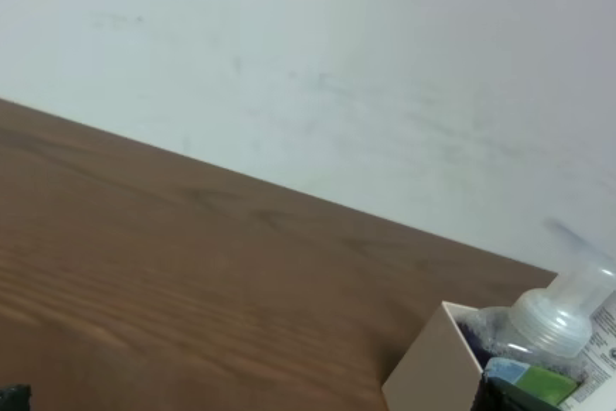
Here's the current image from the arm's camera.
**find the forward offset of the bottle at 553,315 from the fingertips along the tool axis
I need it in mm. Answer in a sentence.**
To be level with the bottle at 553,315, the gripper must still advance 146 mm.

